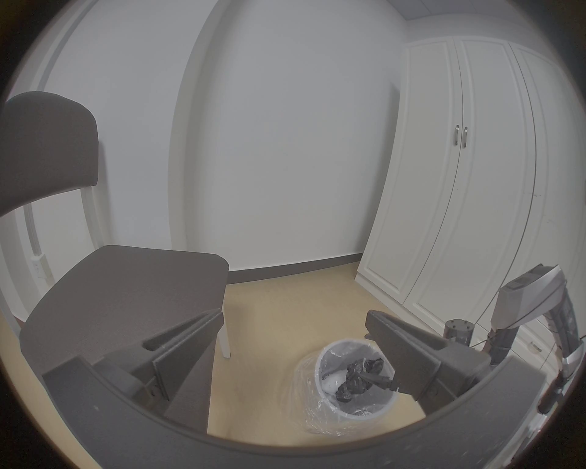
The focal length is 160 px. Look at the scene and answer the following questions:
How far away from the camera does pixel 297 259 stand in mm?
1041

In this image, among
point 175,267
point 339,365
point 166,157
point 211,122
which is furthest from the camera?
point 211,122

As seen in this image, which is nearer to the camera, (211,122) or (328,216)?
(211,122)

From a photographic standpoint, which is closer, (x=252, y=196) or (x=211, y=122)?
(x=211, y=122)

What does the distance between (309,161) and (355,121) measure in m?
0.430

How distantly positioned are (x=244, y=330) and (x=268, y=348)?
0.131m

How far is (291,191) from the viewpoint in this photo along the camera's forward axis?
2.697 feet

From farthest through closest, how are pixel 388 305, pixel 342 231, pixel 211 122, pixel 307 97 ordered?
pixel 342 231 → pixel 388 305 → pixel 307 97 → pixel 211 122

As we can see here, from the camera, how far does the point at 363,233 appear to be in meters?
1.290

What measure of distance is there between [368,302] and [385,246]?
1.234ft

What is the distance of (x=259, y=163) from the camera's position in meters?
0.685

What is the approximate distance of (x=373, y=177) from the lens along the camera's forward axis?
3.543 ft

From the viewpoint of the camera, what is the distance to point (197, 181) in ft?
1.932

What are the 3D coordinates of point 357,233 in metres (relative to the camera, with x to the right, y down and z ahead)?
(0.532, -0.013, 1.252)

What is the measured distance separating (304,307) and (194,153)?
0.906m

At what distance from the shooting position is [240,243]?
0.806m

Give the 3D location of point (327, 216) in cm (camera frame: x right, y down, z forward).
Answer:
(21.8, -12.3, 101.3)

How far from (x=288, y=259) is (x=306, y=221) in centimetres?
26.5

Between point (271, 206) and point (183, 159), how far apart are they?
46.3cm

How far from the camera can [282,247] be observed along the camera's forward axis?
94.5 cm

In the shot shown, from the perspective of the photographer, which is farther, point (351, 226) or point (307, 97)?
point (351, 226)

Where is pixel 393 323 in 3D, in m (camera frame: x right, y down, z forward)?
(0.050, 0.044, 0.065)

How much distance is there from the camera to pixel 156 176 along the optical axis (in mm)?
314
